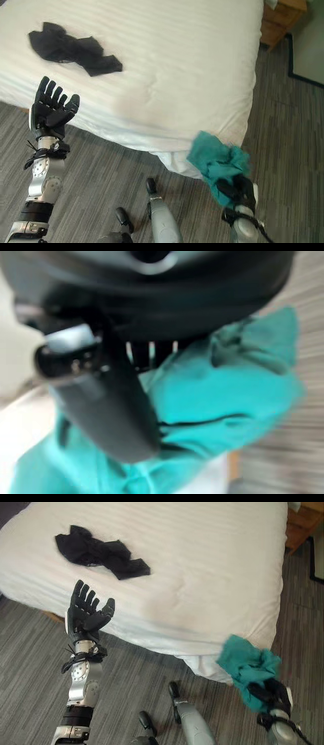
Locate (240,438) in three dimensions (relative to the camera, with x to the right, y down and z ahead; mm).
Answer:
(56, 44, 109)

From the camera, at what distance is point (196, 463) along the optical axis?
11.8 centimetres

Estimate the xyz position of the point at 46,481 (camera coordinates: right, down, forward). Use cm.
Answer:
(-7.7, 7.0, 10.2)

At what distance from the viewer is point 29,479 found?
0.105 metres

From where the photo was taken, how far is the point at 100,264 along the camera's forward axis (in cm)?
3.7

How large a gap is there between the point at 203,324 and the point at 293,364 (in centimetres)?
9.7

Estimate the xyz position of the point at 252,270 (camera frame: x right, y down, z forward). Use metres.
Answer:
(0.026, -0.031, 0.044)

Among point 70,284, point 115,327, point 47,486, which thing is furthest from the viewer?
point 47,486

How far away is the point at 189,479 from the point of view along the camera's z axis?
0.131 metres

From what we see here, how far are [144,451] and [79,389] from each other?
0.171 feet

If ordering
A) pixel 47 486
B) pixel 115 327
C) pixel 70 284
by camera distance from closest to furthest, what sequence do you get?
1. pixel 70 284
2. pixel 115 327
3. pixel 47 486

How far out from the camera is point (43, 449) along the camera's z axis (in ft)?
0.354

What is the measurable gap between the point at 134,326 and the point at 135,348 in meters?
0.051

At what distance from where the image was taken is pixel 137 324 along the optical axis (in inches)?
2.51

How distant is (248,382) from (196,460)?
6.9 cm

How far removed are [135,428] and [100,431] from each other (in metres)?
0.015

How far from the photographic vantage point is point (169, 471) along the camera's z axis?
118 mm

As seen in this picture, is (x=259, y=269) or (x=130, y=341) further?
(x=130, y=341)

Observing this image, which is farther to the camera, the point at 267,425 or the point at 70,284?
the point at 267,425

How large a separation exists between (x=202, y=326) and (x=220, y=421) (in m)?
0.065

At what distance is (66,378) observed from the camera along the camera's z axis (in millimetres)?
48

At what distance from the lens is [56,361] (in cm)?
5.2

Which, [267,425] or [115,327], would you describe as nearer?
[115,327]
